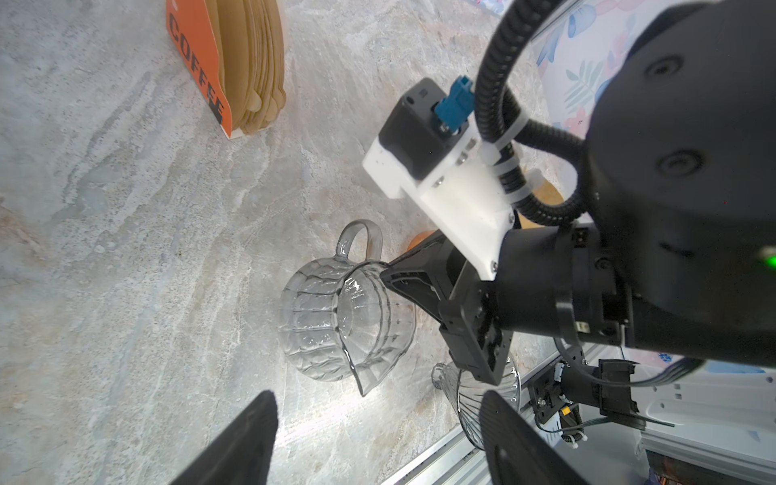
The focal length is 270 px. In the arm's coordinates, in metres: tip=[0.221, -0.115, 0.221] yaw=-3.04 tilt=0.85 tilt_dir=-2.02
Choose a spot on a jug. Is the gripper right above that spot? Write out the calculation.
Jug: at (332, 319)
Where the gripper would land: (270, 348)
Error right in the picture ~ 0.023 m
Error up in the picture ~ 0.027 m
Picture right, in the arm's axes = (cos(yaw), sin(yaw)) = (cos(-3.04), sin(-3.04)) = (-0.995, -0.101)
Picture up, in the arm's axes = (-sin(yaw), cos(yaw)) = (0.101, -0.995)
Move = error right * picture right + error up * picture up = 0.023 * (-0.995, -0.101) + 0.027 * (0.101, -0.995) = (-0.020, -0.029) m
Goal = tip + move = (0.221, -0.115) + (-0.020, -0.029) = (0.201, -0.144) m
Length of the move = sqrt((-0.020)**2 + (-0.029)**2) = 0.035 m
Lined up (within 0.02 m)? 0.035 >= 0.02, so no
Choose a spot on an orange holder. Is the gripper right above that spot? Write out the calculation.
Orange holder: at (193, 66)
Where the gripper would land: (270, 348)
Error right in the picture ~ -0.094 m
Error up in the picture ~ 0.251 m
Picture right, in the arm's axes = (cos(yaw), sin(yaw)) = (cos(-3.04), sin(-3.04)) = (-0.995, -0.101)
Picture up, in the arm's axes = (-sin(yaw), cos(yaw)) = (0.101, -0.995)
Move = error right * picture right + error up * picture up = -0.094 * (-0.995, -0.101) + 0.251 * (0.101, -0.995) = (0.119, -0.240) m
Goal = tip + move = (0.221, -0.115) + (0.119, -0.240) = (0.340, -0.355) m
Length of the move = sqrt(0.119**2 + (-0.240)**2) = 0.268 m
Lined up (within 0.02 m)? 0.268 >= 0.02, so no
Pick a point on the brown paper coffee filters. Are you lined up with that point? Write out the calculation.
Brown paper coffee filters: at (251, 63)
Where the gripper would land: (270, 348)
Error right in the picture ~ -0.047 m
Error up in the picture ~ 0.243 m
Picture right, in the arm's axes = (cos(yaw), sin(yaw)) = (cos(-3.04), sin(-3.04)) = (-0.995, -0.101)
Picture up, in the arm's axes = (-sin(yaw), cos(yaw)) = (0.101, -0.995)
Move = error right * picture right + error up * picture up = -0.047 * (-0.995, -0.101) + 0.243 * (0.101, -0.995) = (0.071, -0.237) m
Goal = tip + move = (0.221, -0.115) + (0.071, -0.237) = (0.292, -0.352) m
Length of the move = sqrt(0.071**2 + (-0.237)**2) = 0.247 m
Lined up (within 0.02 m)? 0.247 >= 0.02, so no
